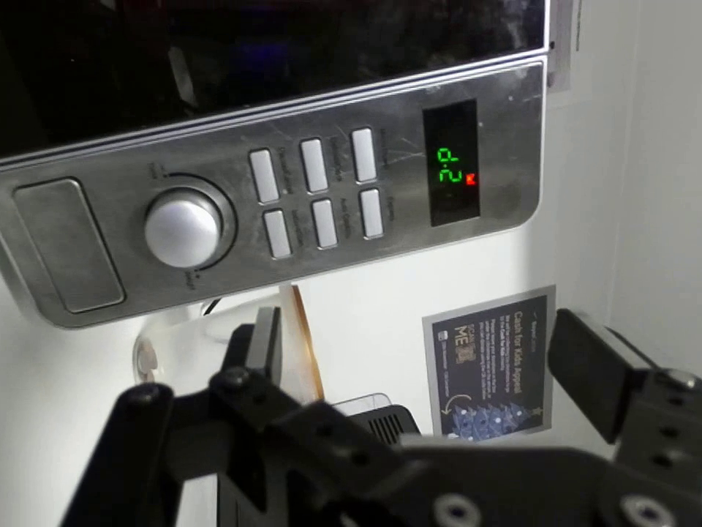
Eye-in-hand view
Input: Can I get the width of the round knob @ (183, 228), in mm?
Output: 31mm
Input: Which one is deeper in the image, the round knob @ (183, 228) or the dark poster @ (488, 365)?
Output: the dark poster
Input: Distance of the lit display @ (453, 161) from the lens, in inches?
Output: 9.4in
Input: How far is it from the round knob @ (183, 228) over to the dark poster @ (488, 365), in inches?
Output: 33.0in
